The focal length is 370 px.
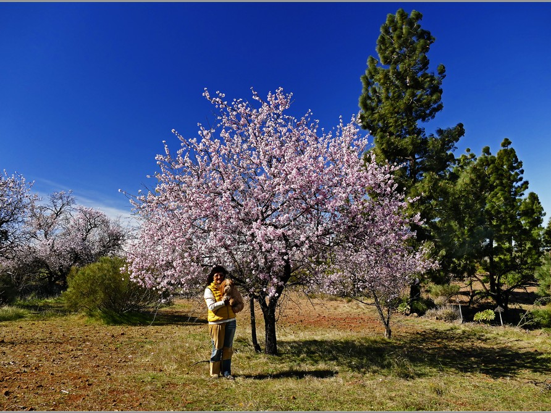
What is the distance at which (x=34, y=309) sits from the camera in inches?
595

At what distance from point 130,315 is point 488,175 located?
17.4 metres

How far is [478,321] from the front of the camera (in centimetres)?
1598

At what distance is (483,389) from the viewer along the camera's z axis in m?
6.69

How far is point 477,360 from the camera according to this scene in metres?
9.30

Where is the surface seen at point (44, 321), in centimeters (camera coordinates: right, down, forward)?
(-792, 394, 1261)

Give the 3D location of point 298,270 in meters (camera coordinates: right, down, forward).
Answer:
(0.52, 1.43, 8.38)

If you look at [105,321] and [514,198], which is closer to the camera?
[105,321]

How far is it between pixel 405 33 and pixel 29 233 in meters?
20.9

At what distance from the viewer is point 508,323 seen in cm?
1557

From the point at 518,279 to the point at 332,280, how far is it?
39.5 feet

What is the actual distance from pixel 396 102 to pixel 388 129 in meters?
1.29

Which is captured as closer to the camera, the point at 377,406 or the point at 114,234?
the point at 377,406

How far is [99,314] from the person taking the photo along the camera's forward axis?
13.1 metres

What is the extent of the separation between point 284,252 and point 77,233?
24.3 metres

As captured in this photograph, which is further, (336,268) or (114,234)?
(114,234)

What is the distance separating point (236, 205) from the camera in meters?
7.77

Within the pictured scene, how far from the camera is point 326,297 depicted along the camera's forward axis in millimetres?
21614

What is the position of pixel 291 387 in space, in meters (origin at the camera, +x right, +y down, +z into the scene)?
(0.27, 3.03, 6.20)

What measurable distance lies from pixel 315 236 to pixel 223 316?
98.0 inches

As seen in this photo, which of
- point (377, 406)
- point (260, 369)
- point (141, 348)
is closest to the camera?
point (377, 406)

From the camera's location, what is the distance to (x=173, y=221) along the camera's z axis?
786 cm

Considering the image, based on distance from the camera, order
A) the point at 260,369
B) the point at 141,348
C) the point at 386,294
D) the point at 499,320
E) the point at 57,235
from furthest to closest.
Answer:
the point at 57,235 > the point at 499,320 > the point at 386,294 > the point at 141,348 > the point at 260,369
